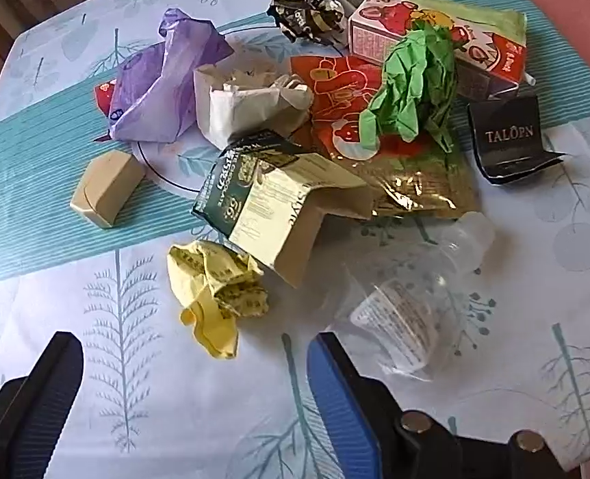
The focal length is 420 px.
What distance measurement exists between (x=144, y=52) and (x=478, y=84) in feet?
0.943

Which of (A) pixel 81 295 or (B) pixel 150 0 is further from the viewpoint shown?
(B) pixel 150 0

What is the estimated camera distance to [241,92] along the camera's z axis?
0.854ft

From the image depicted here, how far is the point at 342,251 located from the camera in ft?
0.936

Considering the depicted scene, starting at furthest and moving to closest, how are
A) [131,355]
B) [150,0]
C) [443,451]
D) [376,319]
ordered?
[150,0], [131,355], [376,319], [443,451]

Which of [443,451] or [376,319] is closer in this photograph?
[443,451]

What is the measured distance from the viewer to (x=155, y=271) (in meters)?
0.303

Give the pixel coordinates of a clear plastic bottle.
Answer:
(413, 307)

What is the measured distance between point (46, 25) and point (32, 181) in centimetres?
36.3

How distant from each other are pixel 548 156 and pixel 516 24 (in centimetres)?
13.2

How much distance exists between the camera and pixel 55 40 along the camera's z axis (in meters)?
0.509

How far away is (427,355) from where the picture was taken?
226mm

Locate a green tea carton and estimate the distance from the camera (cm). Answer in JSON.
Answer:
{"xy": [269, 198], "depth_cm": 23.7}

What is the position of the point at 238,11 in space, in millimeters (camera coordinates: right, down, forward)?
(-54, -260, 433)

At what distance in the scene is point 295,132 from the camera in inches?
12.77

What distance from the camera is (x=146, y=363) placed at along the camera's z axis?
0.891 ft

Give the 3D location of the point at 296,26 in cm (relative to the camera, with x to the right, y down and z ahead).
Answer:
(0.9, -18.8, 34.5)

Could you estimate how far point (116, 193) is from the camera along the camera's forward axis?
32.2 centimetres

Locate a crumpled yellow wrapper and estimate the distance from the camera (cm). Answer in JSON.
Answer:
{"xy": [217, 283], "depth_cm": 21.3}

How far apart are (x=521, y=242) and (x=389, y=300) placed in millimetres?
116

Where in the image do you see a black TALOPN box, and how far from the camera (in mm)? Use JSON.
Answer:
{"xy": [512, 136], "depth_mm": 283}
